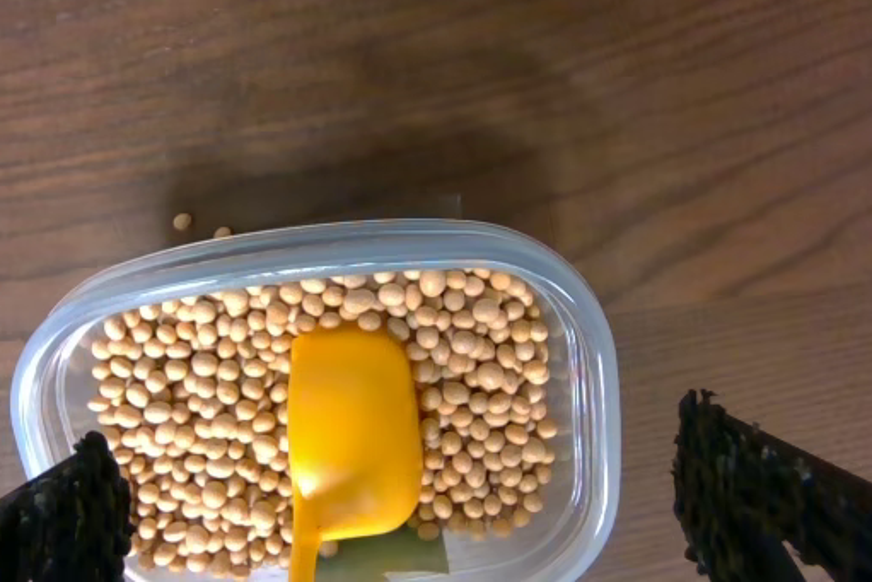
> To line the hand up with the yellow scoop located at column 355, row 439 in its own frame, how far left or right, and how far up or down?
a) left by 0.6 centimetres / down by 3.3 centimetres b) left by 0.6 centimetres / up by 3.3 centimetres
a)
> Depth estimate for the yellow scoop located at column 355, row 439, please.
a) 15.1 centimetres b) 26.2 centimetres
a)
